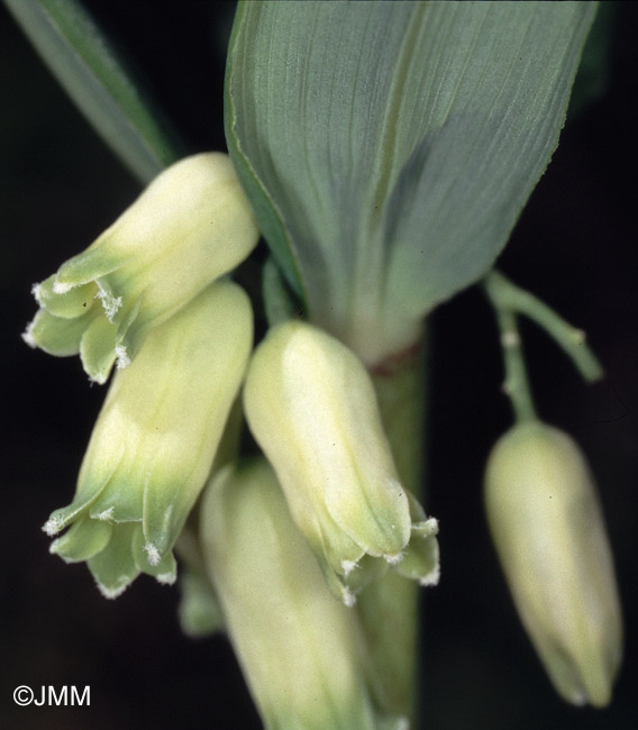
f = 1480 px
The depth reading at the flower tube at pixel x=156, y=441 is 0.07 metres.
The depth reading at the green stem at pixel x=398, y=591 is 0.09 metres.
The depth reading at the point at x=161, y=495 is 0.07 metres.
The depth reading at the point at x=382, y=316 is 0.08 metres.
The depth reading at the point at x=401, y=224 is 0.08 metres.
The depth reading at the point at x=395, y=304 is 0.08 metres.
